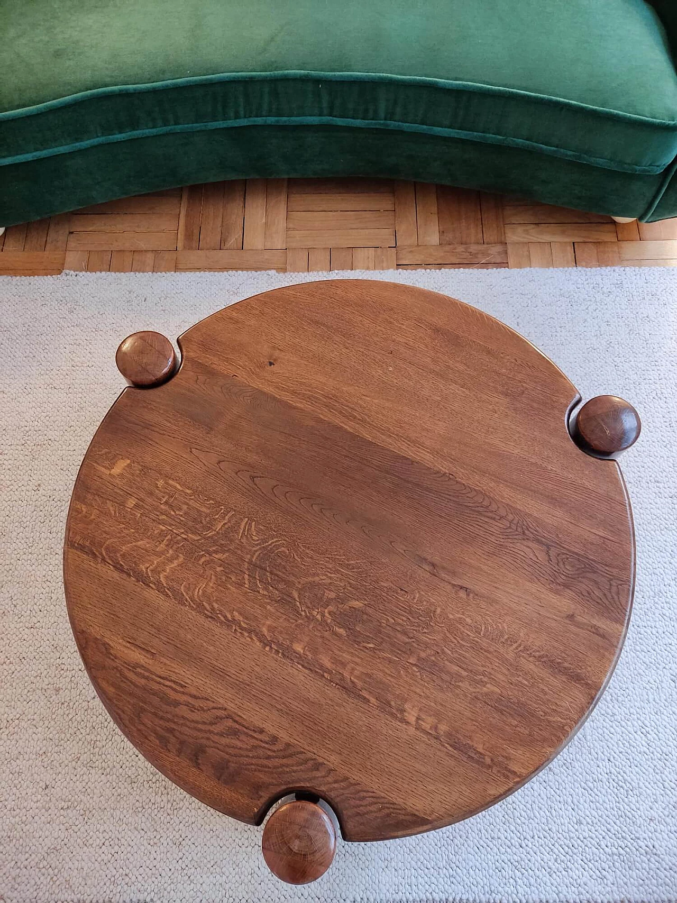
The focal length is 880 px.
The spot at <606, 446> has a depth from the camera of 1.32 m.
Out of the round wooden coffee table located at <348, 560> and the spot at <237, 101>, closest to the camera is the round wooden coffee table located at <348, 560>.
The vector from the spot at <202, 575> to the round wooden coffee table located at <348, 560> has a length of 0.21 m.
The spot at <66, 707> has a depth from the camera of 1.64 m.
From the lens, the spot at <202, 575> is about 1.28 m away.
